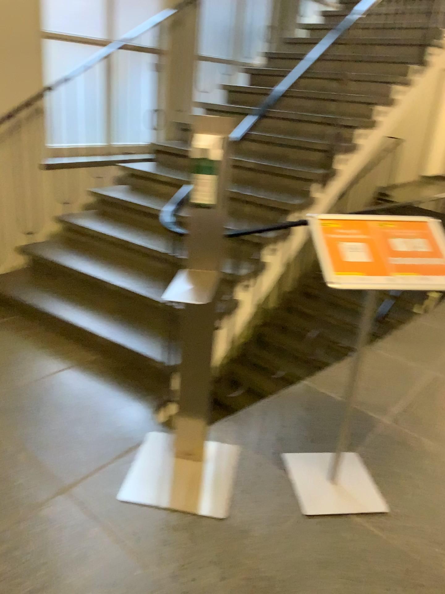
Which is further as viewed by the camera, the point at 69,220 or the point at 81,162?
the point at 81,162

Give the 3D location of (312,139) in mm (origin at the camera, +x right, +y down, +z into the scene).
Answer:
(711, -1177, 3824)

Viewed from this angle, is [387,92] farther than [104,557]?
Yes

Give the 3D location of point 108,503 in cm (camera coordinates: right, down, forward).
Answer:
(-41, 77, 179)

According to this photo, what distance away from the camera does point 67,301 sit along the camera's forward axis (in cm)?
301

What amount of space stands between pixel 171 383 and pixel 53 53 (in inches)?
116

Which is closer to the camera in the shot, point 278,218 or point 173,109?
point 278,218

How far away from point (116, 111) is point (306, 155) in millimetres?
1559

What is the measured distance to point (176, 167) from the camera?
4.03 m

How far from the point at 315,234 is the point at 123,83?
114 inches

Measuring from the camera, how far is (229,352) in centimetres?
253

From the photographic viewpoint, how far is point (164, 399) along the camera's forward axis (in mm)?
2277

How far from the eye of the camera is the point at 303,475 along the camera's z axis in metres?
1.99

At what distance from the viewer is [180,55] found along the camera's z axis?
4578mm

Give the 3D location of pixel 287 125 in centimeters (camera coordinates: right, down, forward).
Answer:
(54, -135, 403)

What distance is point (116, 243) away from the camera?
11.1ft

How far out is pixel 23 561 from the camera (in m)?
1.54

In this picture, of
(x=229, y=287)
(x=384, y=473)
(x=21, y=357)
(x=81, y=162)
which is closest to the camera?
(x=384, y=473)

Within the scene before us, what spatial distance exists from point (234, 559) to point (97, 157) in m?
3.18

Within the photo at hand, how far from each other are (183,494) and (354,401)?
108cm

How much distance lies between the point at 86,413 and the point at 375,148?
2976 mm

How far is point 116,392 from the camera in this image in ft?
8.05

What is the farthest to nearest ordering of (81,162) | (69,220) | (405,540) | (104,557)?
1. (81,162)
2. (69,220)
3. (405,540)
4. (104,557)
